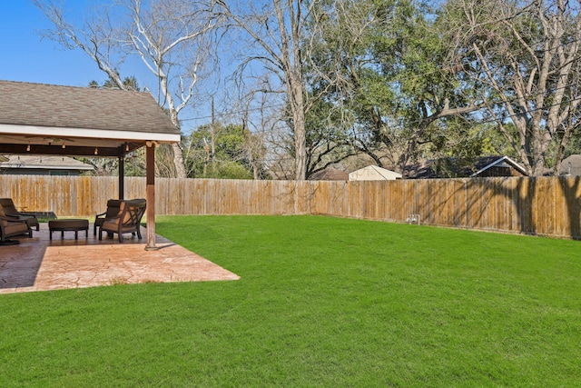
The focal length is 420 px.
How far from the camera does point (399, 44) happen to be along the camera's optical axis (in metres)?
22.7

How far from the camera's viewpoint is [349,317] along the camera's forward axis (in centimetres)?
426

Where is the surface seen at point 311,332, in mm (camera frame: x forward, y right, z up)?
(3842, 194, -1252)

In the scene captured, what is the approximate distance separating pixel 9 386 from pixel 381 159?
1269 inches

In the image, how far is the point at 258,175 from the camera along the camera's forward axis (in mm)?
26422

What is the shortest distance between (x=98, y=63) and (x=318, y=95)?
12.9 metres

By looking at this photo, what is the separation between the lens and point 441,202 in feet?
47.2

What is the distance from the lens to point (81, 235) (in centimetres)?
1032

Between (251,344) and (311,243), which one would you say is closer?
(251,344)

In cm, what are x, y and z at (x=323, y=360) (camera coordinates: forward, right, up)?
(327, 26, -128)

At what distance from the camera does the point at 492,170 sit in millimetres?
23953

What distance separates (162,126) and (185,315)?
180 inches

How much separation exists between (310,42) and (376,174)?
9.52 m

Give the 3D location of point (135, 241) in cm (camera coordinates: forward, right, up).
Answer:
(952, -348, -106)

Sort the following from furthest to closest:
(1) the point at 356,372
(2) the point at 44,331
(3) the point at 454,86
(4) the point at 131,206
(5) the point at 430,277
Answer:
(3) the point at 454,86, (4) the point at 131,206, (5) the point at 430,277, (2) the point at 44,331, (1) the point at 356,372

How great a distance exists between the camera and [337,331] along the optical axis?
3.88 meters

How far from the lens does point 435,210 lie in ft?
48.0

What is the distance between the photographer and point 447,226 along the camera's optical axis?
14156 millimetres

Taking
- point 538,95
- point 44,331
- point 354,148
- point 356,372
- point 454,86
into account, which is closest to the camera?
point 356,372

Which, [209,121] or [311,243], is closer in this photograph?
[311,243]

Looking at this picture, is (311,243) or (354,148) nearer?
(311,243)

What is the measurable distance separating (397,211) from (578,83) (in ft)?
25.0

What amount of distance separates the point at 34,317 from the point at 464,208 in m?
12.5
